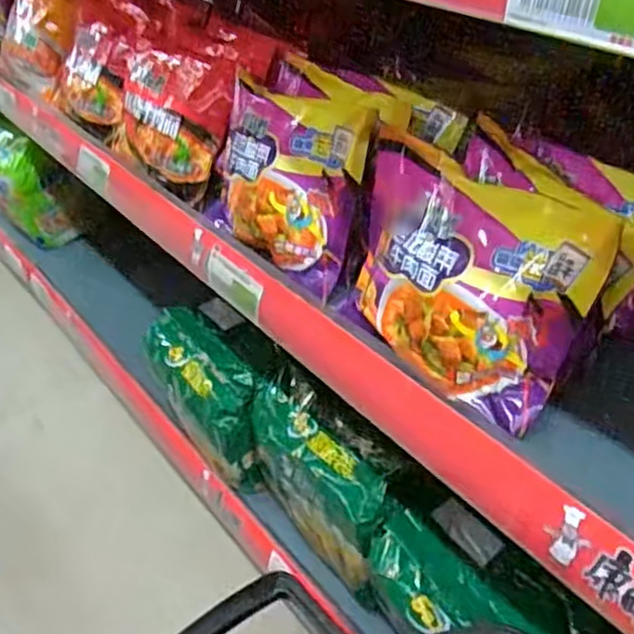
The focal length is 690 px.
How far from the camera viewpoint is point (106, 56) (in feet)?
2.40

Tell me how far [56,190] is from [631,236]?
91.2 cm

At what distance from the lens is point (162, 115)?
636 millimetres

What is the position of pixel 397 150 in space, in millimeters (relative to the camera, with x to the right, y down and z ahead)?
(55, -115, 473)

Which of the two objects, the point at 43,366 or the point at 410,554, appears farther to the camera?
the point at 43,366

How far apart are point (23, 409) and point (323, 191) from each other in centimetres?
69.8

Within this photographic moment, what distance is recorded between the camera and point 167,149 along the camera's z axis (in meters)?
0.64

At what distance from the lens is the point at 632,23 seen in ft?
0.77

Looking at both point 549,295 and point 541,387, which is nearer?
point 549,295

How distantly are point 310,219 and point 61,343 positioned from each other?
67.0 cm

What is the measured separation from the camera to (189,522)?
102.0cm

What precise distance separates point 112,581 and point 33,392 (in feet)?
0.98

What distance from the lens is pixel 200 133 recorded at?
2.065 feet

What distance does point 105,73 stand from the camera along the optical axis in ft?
2.42

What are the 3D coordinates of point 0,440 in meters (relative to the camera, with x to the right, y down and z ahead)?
(-0.459, 0.178, 1.009)

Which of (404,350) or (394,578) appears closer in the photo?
(404,350)

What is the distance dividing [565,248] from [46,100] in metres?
0.67

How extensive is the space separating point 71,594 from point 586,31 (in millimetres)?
990

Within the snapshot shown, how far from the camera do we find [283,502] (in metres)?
0.70

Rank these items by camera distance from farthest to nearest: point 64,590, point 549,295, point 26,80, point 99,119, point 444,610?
point 64,590 → point 26,80 → point 99,119 → point 444,610 → point 549,295

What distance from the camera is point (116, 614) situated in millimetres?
977

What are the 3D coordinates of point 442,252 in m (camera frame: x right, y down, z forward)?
(0.079, -0.041, 0.433)

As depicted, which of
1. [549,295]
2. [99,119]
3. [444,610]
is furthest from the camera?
[99,119]
